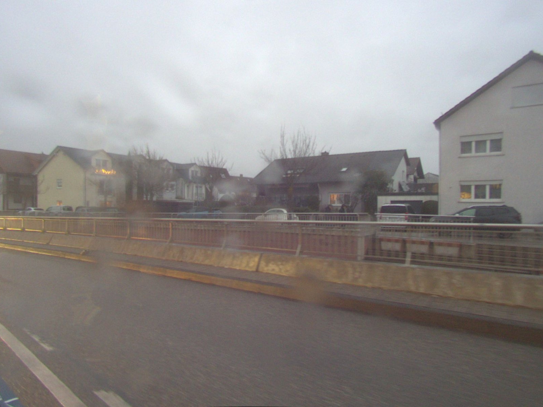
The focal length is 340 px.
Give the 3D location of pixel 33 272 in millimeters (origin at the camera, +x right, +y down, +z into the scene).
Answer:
(-5595, 1581, 7642)

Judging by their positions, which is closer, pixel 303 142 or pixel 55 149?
pixel 303 142

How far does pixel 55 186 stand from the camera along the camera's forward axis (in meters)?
44.6

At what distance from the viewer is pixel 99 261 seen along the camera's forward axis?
9161mm

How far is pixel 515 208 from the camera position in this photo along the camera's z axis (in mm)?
20655

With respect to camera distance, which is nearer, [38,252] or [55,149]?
[38,252]

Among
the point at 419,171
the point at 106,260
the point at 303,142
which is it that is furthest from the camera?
the point at 419,171

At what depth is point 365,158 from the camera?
39693mm

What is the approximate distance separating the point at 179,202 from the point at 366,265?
3161 cm

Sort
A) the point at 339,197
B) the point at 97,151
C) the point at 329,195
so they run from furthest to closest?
the point at 97,151, the point at 329,195, the point at 339,197

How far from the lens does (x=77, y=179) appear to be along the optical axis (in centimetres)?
4268

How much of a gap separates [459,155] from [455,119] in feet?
7.56

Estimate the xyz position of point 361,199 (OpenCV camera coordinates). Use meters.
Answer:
(8.70, -0.41, 33.19)

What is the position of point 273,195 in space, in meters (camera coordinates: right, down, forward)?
(0.22, -0.95, 43.81)

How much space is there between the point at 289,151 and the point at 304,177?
1667mm

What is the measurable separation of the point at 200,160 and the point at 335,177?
18631 mm

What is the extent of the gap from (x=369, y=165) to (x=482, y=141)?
1631 cm

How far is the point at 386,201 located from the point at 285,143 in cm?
1298

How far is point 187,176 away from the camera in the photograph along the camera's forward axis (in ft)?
191

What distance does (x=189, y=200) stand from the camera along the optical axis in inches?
2070

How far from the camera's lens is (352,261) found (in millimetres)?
14643

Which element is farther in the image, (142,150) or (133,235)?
(142,150)

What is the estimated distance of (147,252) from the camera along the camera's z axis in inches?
358
